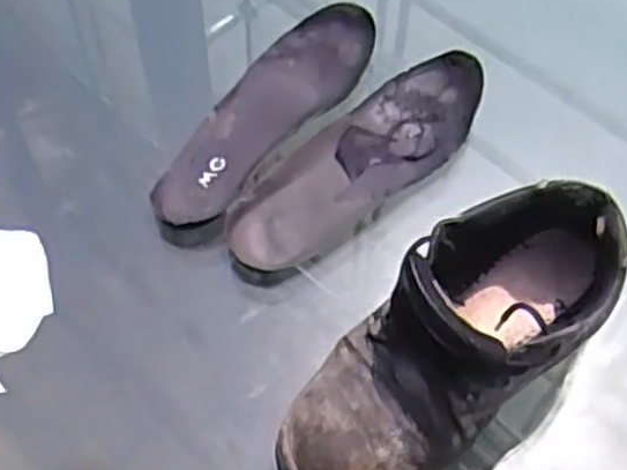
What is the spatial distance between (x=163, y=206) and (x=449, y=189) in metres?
0.22

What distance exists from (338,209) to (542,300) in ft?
0.56

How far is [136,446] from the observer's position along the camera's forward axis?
0.56 m

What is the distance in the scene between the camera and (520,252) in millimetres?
615

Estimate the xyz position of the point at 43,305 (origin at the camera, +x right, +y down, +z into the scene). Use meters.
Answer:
(-0.122, 0.032, 0.385)

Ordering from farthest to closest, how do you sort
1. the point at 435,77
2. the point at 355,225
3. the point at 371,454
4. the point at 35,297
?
the point at 435,77 → the point at 355,225 → the point at 371,454 → the point at 35,297

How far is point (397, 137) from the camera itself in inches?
27.73

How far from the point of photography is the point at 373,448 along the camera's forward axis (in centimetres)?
49.7

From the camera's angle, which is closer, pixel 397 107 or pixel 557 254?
pixel 557 254

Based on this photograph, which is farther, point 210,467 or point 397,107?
point 397,107

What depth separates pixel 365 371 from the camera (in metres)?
0.53

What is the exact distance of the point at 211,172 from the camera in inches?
26.92

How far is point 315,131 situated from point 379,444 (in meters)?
0.29

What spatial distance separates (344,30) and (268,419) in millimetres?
364

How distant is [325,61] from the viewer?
2.447 feet

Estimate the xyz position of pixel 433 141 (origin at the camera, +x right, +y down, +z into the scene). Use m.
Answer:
(0.098, -0.076, 0.703)

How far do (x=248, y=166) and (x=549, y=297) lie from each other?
0.25 m

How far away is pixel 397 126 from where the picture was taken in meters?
0.71

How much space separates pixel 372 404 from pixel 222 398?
109 mm

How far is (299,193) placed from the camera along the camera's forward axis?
670mm

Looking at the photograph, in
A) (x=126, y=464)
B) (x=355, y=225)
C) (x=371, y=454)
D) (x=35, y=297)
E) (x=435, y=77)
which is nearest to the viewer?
(x=35, y=297)

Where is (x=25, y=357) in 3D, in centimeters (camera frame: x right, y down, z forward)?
(-21.5, 9.2, 64.0)

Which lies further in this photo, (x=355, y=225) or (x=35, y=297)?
(x=355, y=225)
